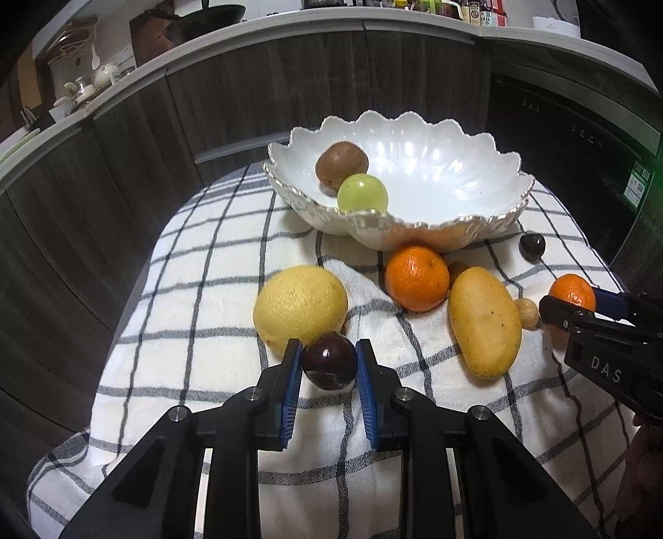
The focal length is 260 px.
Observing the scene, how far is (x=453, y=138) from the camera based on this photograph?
28.6cm

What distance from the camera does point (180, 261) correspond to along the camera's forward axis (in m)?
0.247

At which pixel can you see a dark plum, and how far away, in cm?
[330,360], 10.4 cm

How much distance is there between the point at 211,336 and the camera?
0.598 ft

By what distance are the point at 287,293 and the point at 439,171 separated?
286 mm

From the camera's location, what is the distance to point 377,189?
0.220 metres

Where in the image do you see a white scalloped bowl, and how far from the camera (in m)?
[489, 178], 0.246 m

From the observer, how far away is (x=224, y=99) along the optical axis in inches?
22.41

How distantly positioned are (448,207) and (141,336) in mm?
340

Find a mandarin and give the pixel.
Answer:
(572, 293)

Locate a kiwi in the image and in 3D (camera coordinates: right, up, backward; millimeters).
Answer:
(341, 163), at (14, 128, -253)

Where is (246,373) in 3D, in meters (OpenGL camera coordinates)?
(-0.056, -0.062, -0.160)

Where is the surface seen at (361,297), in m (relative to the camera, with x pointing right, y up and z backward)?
(0.025, -0.011, -0.185)

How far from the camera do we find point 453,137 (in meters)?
0.286

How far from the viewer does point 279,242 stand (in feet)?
0.809

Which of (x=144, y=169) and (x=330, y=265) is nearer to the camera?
(x=330, y=265)

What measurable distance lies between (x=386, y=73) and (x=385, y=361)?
777mm

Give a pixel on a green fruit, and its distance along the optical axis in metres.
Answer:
(362,198), 0.215 metres

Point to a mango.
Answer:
(485, 327)

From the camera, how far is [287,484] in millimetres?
109

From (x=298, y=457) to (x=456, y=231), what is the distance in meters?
0.169

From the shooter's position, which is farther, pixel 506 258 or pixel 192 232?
pixel 192 232

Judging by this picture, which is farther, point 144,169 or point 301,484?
point 144,169
